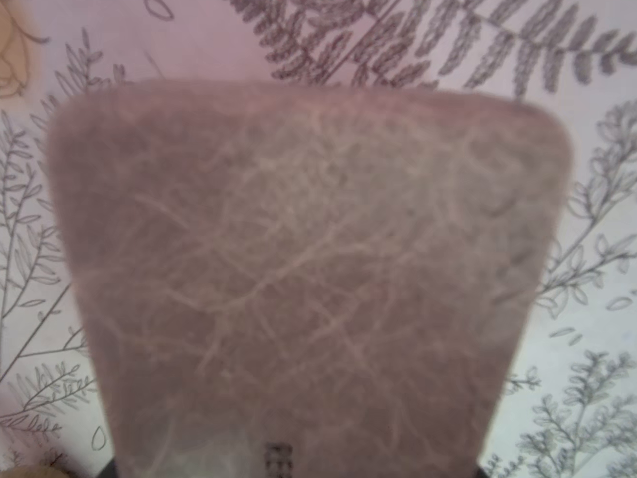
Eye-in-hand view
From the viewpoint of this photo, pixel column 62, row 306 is 10 cm away.
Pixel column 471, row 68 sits 8 cm from the camera.
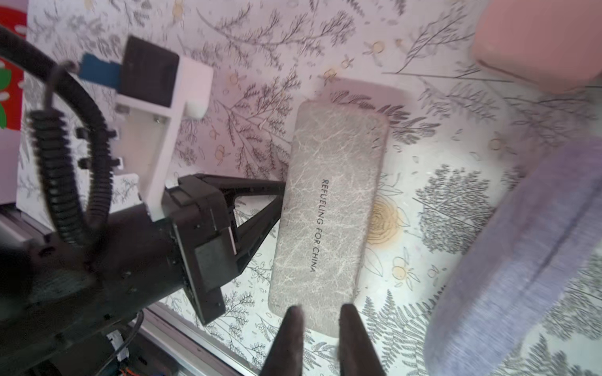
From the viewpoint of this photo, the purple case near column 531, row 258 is 15 cm away.
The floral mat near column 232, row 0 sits 24 cm from the camera.
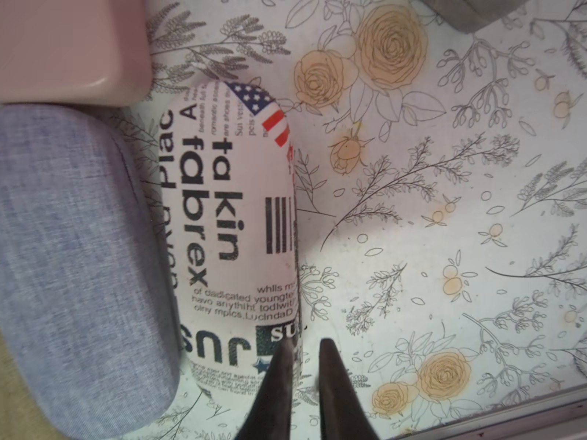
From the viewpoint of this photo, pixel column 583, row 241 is 14 cm away.
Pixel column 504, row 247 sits 14 cm from the camera.
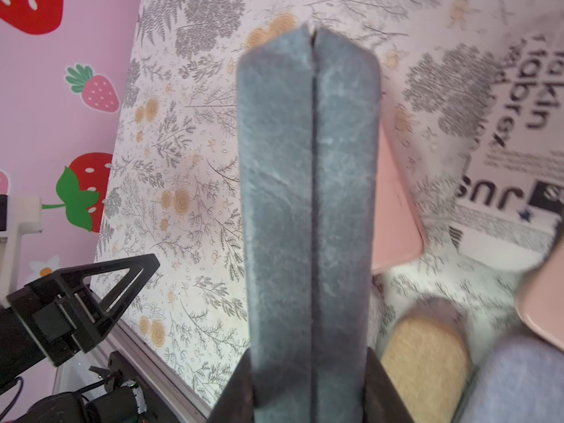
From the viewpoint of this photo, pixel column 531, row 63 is 17 cm away.
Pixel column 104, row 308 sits 27 cm from the camera.
